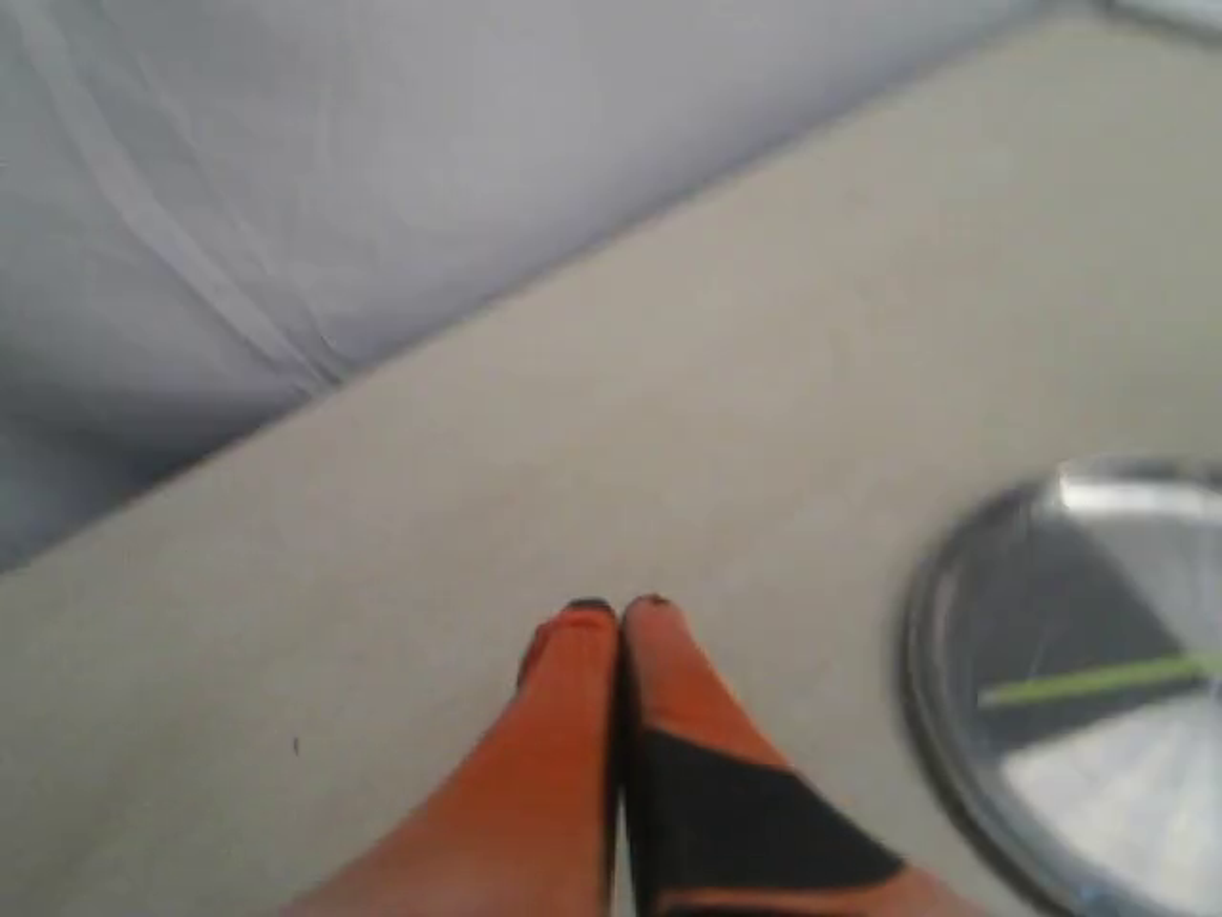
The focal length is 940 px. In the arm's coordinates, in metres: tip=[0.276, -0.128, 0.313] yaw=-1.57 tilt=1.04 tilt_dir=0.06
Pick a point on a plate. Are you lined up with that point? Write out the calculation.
Plate: pixel (932, 648)
Where the gripper would land if lowered vertically: below the picture
Error right in the picture: about 0.116 m
Error up in the picture: about 0.144 m
Picture right, in the arm's axes = (cos(yaw), sin(yaw)) = (cos(-1.57), sin(-1.57)) = (0.001, -1.000)
Picture up, in the arm's axes = (-sin(yaw), cos(yaw)) = (1.000, 0.001)
Move = error right * picture right + error up * picture up = 0.116 * (0.001, -1.000) + 0.144 * (1.000, 0.001) = (0.144, -0.116) m
Target = tip + move = (0.276, -0.128) + (0.144, -0.116) = (0.420, -0.244) m
Distance to move = sqrt(0.144^2 + (-0.116)^2) = 0.185 m
Lined up (within 0.02 m)? 0.185 >= 0.02, so no
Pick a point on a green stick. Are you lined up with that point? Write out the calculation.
Green stick: pixel (1096, 679)
Where the gripper would land if lowered vertically: below the picture
Error right in the picture: about 0.184 m
Error up in the picture: about 0.126 m
Picture right, in the arm's axes = (cos(yaw), sin(yaw)) = (cos(-1.57), sin(-1.57)) = (0.001, -1.000)
Picture up, in the arm's axes = (-sin(yaw), cos(yaw)) = (1.000, 0.001)
Move = error right * picture right + error up * picture up = 0.184 * (0.001, -1.000) + 0.126 * (1.000, 0.001) = (0.126, -0.184) m
Target = tip + move = (0.276, -0.128) + (0.126, -0.184) = (0.402, -0.312) m
Distance to move = sqrt(0.126^2 + (-0.184)^2) = 0.223 m
Lined up (within 0.02 m)? 0.223 >= 0.02, so no
